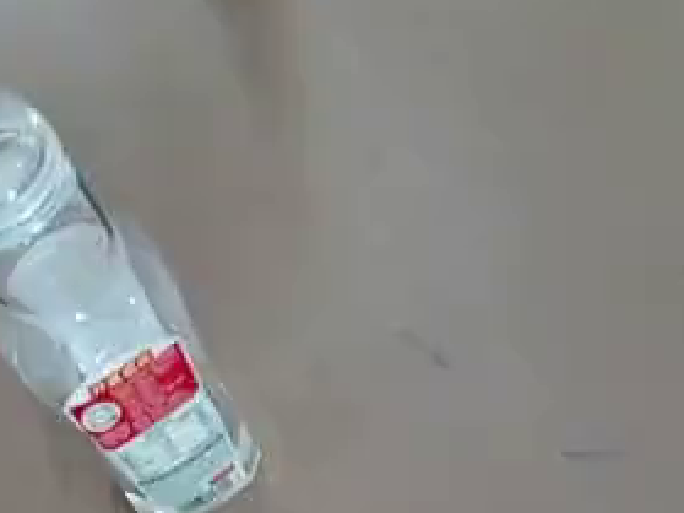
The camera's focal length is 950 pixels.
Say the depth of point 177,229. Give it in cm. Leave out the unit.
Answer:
48.8
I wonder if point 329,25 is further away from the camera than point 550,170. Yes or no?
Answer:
yes
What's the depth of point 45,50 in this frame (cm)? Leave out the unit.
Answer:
60.4
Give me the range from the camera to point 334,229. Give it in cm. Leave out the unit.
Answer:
47.2
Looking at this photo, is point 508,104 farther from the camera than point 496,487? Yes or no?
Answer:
yes
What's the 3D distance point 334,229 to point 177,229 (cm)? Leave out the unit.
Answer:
8.2
